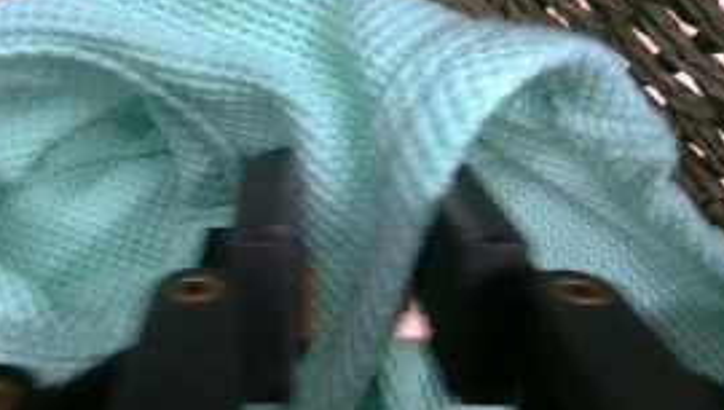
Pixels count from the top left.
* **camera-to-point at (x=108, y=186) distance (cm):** 10
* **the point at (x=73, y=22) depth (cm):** 8
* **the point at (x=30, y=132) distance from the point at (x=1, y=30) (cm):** 2
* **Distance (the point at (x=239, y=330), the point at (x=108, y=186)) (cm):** 5
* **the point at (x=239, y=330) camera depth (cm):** 6
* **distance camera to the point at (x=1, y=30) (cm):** 8
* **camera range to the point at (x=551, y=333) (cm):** 7
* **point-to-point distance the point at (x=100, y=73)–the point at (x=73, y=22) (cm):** 1
